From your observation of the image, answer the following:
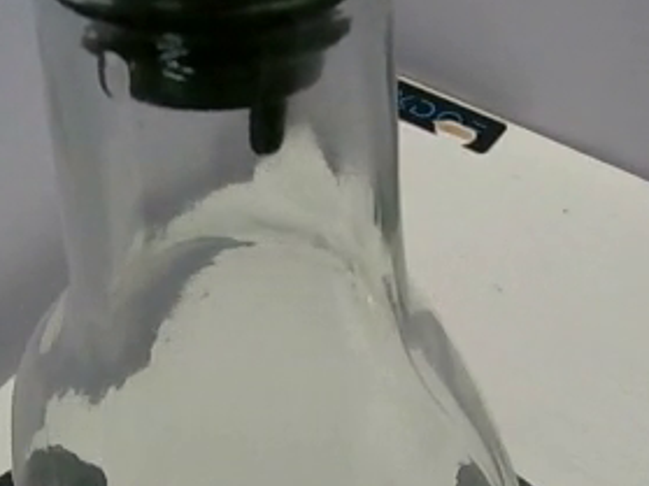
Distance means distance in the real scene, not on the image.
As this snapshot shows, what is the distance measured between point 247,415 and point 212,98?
34 millimetres

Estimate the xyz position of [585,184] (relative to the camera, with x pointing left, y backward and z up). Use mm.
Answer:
(-154, -553, 33)

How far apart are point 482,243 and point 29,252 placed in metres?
0.245

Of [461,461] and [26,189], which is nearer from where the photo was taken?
[461,461]

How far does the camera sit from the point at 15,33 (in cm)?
41.4

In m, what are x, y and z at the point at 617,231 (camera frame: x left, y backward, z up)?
(-0.166, -0.527, 0.006)

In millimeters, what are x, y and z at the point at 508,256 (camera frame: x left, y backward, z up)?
(-101, -511, -8)

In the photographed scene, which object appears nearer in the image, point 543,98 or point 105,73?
point 105,73

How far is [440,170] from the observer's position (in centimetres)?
55.9

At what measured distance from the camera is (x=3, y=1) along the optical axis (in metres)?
0.403

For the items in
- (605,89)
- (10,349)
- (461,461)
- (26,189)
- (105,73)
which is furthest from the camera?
(605,89)

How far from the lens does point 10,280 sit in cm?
47.0

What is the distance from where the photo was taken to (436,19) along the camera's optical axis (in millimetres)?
586

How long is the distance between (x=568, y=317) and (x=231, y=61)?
1.398 feet

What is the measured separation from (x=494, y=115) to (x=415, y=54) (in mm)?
64

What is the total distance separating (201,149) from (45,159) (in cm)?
39.2

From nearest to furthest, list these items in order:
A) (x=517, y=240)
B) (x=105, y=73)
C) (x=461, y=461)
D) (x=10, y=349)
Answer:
(x=105, y=73) → (x=461, y=461) → (x=10, y=349) → (x=517, y=240)

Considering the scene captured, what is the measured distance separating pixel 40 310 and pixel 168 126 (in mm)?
439

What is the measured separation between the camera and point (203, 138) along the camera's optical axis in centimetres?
8.8

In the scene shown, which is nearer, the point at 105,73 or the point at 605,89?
the point at 105,73

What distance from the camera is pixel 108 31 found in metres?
0.080

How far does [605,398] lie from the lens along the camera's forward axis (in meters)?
0.445

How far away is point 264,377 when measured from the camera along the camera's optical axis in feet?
0.322
